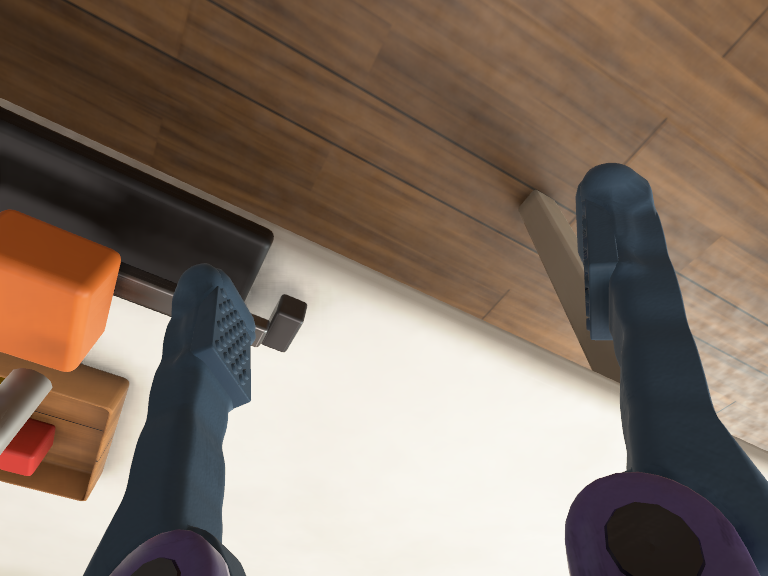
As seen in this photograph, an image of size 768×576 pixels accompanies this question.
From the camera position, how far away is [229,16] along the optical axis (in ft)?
2.978

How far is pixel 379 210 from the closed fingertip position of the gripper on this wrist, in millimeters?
1046

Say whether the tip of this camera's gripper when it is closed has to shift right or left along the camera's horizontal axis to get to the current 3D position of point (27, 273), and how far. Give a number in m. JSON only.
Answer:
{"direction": "left", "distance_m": 0.172}

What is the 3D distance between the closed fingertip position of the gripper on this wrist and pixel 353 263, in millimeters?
230

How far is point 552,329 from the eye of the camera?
140.1cm

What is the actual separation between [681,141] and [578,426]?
36.17 inches

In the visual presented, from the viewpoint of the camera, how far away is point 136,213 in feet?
0.918

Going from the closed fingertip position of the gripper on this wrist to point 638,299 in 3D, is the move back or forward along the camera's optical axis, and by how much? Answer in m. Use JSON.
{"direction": "back", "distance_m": 0.053}

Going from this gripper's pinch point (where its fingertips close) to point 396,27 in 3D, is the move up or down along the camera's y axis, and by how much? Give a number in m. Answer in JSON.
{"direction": "up", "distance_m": 0.520}

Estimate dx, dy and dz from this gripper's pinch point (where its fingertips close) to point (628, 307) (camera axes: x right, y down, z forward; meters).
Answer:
(0.041, 0.013, -0.053)

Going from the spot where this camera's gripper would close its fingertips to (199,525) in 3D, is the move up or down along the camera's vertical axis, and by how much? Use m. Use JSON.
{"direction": "down", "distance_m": 0.051}

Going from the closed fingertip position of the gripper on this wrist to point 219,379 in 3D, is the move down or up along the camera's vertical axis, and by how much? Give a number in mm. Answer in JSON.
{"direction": "down", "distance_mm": 32}

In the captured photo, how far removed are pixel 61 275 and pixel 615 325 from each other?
0.785 ft

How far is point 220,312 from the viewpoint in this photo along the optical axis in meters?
0.122

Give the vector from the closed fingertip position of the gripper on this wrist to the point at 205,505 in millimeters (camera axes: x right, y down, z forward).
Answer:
(-37, 50, -51)

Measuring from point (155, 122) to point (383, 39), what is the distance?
554 millimetres

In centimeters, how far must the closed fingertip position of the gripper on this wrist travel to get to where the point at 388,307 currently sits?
22.1

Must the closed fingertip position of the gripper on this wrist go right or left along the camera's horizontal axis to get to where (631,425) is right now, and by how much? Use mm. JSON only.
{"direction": "right", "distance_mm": 32}

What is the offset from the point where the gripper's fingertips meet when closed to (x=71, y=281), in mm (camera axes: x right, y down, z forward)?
(-155, 6, 82)

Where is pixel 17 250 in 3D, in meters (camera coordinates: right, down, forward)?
(-0.175, -0.018, 0.215)
